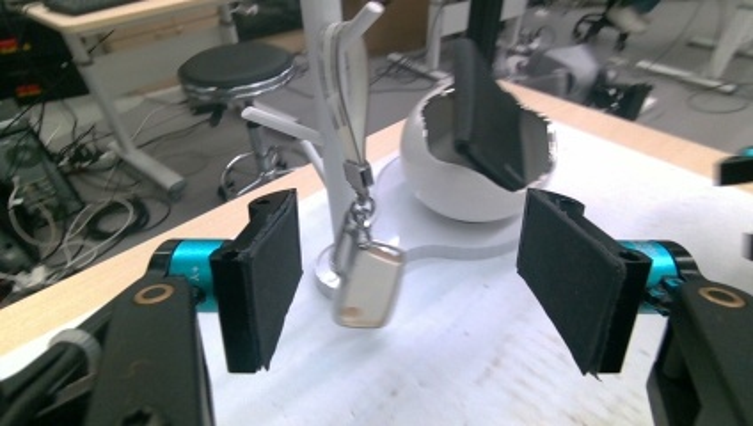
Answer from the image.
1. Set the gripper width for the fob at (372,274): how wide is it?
3 centimeters.
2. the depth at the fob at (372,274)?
24 centimeters.
